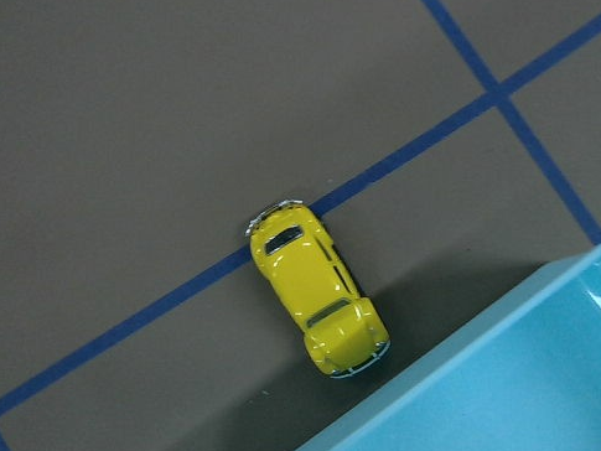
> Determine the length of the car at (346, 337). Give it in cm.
11.7 centimetres
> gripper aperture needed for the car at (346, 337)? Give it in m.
0.043 metres
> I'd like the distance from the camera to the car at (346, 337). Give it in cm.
33.8 centimetres
